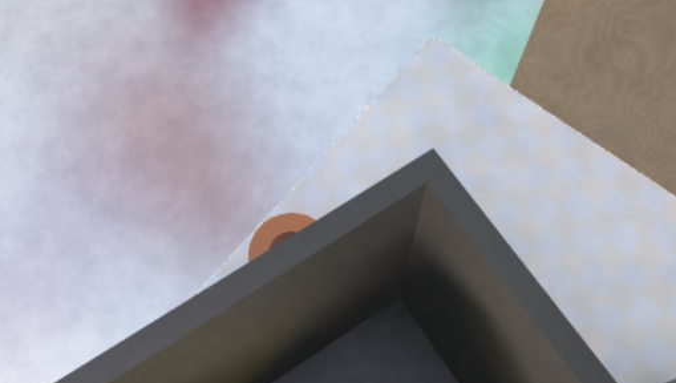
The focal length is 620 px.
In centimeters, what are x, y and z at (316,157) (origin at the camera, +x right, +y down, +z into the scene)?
(-4.4, -7.1, 132.9)

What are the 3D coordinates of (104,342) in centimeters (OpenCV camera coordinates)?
(-44.3, 28.7, 119.9)

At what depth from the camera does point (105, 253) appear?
1.266 meters

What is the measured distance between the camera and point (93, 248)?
1.272 m

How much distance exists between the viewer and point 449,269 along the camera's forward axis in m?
0.295

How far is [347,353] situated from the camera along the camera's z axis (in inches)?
17.37

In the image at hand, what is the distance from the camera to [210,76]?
141.4 cm

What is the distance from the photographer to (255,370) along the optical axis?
36.5 centimetres

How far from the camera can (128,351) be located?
0.765 ft

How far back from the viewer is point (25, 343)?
3.950 feet

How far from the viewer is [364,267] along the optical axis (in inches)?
12.34
